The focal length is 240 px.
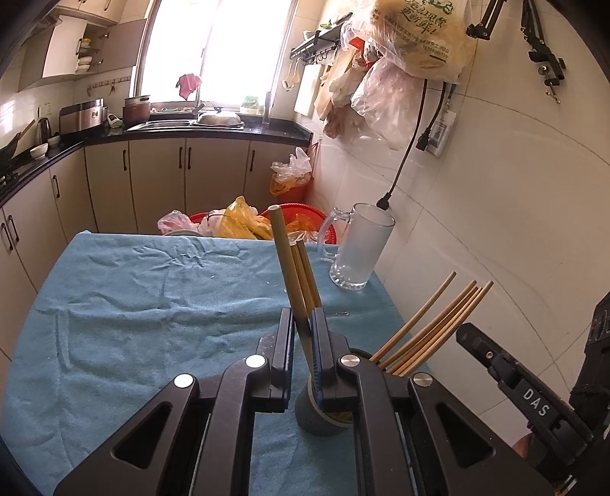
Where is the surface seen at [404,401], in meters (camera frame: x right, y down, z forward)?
(0.034, 0.049, 0.061)

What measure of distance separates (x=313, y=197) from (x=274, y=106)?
895 mm

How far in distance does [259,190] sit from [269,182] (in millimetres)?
77

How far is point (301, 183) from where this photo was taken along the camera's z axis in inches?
45.50

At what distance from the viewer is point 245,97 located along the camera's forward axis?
1.43 m

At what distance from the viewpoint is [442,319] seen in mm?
184

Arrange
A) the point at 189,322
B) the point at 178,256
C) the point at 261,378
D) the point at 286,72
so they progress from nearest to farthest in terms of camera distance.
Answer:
the point at 261,378
the point at 189,322
the point at 178,256
the point at 286,72

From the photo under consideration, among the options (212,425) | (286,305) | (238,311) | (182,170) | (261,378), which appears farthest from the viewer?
(182,170)

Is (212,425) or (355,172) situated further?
(355,172)

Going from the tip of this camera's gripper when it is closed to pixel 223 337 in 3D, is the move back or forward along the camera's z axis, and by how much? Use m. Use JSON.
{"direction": "forward", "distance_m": 0.169}

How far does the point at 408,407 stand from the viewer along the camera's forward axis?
61 millimetres

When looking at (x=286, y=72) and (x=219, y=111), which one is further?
(x=286, y=72)

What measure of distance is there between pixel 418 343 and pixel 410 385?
0.15 meters

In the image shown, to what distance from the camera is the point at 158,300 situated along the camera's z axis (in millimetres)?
312

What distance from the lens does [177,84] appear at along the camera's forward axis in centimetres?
106.8

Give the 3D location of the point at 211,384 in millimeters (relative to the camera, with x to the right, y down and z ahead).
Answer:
(-32, 45, 68)

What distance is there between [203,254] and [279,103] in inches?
59.92

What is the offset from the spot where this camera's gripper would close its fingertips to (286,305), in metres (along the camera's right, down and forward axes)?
(-0.027, 0.047, 0.240)

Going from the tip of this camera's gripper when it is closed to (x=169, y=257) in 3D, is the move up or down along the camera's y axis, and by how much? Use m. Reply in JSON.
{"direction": "up", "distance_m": 0.029}

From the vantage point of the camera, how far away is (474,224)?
0.36 meters

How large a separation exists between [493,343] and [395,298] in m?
0.49

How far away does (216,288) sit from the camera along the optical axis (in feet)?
1.20

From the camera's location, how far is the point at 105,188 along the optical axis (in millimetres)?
1038

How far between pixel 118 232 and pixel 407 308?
5.609 feet

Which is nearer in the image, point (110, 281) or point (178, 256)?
point (110, 281)

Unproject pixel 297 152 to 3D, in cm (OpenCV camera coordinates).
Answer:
(-2.6, -48.5, 104.9)

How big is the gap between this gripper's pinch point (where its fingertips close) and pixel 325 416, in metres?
0.12
